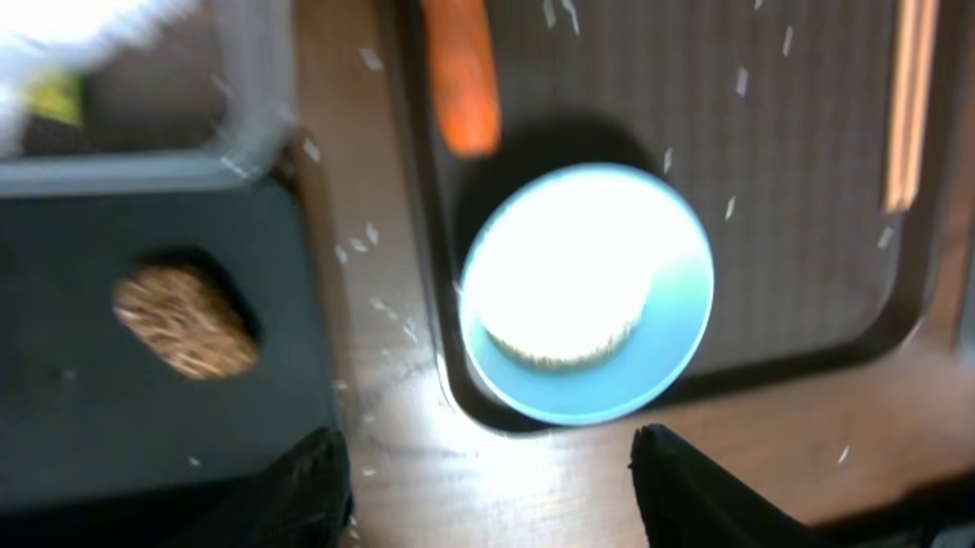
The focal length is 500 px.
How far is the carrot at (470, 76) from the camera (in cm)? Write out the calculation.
True span ~ 2.7 cm
Opposite edges: (432, 81), (494, 73)
Apparent span = sqrt((494 - 432)**2 + (81 - 73)**2) = 63 px
Distance = focal length * true span / apparent span = 500 * 2.7 / 63 = 21.4 cm
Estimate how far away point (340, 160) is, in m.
0.237
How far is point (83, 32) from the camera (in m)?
0.187
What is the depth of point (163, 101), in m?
0.215
